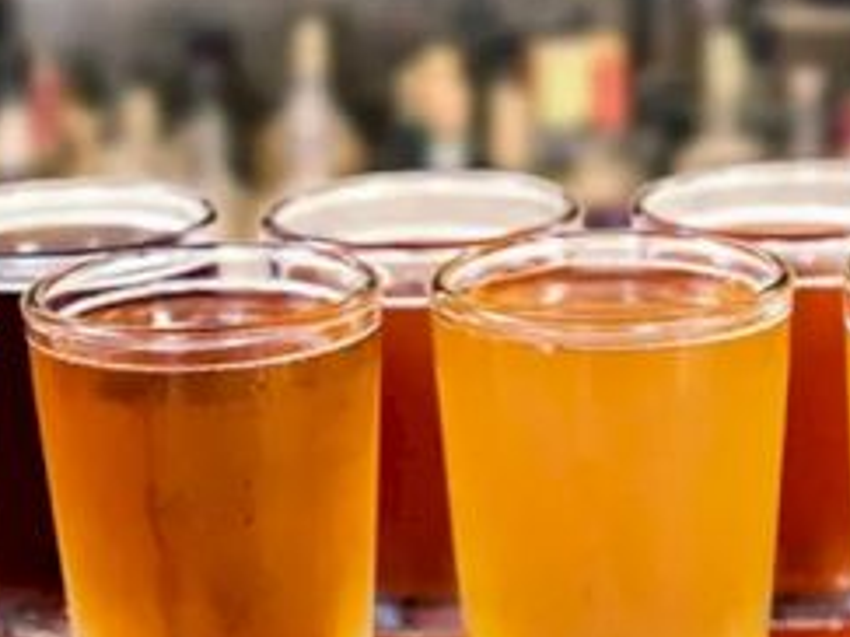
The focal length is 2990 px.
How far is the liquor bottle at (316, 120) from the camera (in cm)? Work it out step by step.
Opposite edges: (301, 16), (344, 175)
Physical size ≈ 16.3 cm
Size in pixels = √((344 - 301)² + (175 - 16)²) = 165 px
Depth = focal length × physical size / size in pixels = 2990 × 16.3 / 165 = 295.4 cm
